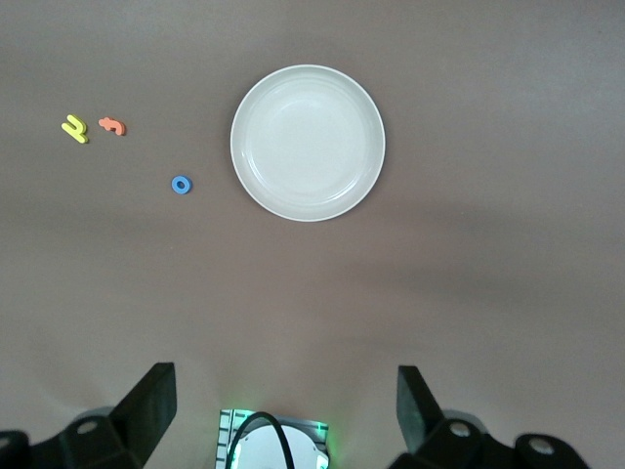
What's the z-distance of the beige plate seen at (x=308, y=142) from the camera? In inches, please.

19.8 inches

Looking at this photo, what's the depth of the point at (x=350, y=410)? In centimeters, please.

65.9 centimeters

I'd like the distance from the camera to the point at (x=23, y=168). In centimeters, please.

52.8 centimeters

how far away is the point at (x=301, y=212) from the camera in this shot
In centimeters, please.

52.8 centimeters

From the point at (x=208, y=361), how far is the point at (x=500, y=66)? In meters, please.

0.610 meters

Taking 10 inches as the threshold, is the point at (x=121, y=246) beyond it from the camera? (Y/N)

Y

